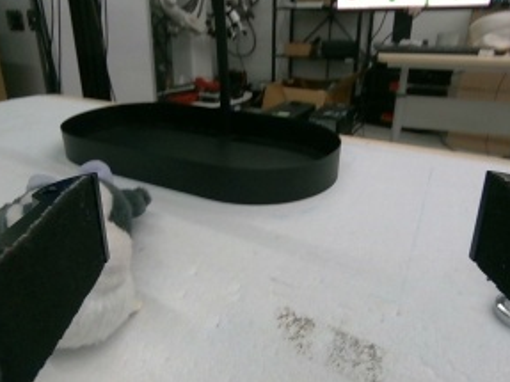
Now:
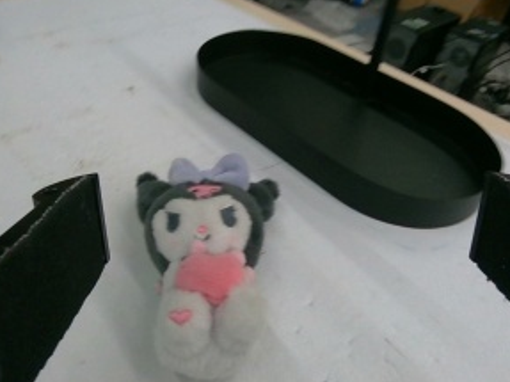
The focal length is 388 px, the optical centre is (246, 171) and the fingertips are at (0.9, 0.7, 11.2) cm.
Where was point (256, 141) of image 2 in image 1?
[128, 178]
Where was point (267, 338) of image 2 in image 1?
[153, 307]
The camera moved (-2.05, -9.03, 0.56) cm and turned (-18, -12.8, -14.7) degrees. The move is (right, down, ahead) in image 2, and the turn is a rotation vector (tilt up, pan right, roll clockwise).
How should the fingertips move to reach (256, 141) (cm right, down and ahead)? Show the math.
Match in image 1: (128, 178)
Lens distortion: small
Corrected for the turn = (128, 178) rotated by (18, 12.8, 14.7) degrees = (232, 36)
Shift in y = 36 - 141 = -105 px
Pixels from centre = 36 - 171 = -135 px
Depth = (focal length * move down - pixels from centre * move ahead) / shift = (388 * (-9.03) - (-135) * 0.56) / (-105) = (-3503.64 - (-75.6)) / (-105) = -3428.04 / (-105) = 32.6 cm
Right of the camera = (x - centre x) * depth / focal length = (256 - 246) * 32.6 / 388 = 0.8 cm
Down from the camera = (y - centre y) * depth / focal length = (141 - 171) * 32.6 / 388 = -2.5 cm
From the fingertips = (right, down, depth) - fingertips = (0.8, -2.5, 32.6) - (0.9, 0.7, 11.2) = (-0.1, -3.2, 21.4) cm
Between the fingers? no
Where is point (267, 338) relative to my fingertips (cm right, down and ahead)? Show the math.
Match in image 1: (153, 307)
Lens distortion: small
Corrected for the turn = (153, 307) rotated by (18, 12.8, 14.7) degrees = (230, 164)
Shift in y = 164 - 338 = -174 px
Pixels from centre = 164 - 171 = -7 px
Depth = (focal length * move down - pixels from centre * move ahead) / shift = (388 * (-9.03) - (-7) * 0.56) / (-174) = (-3503.64 - (-3.92)) / (-174) = -3499.72 / (-174) = 20.1 cm
Right of the camera = (x - centre x) * depth / focal length = (267 - 246) * 20.1 / 388 = 1.1 cm
Down from the camera = (y - centre y) * depth / focal length = (338 - 171) * 20.1 / 388 = 8.7 cm
From the fingertips = (right, down, depth) - fingertips = (1.1, 8.7, 20.1) - (0.9, 0.7, 11.2) = (0.2, 8.0, 8.9) cm
Between the fingers? no
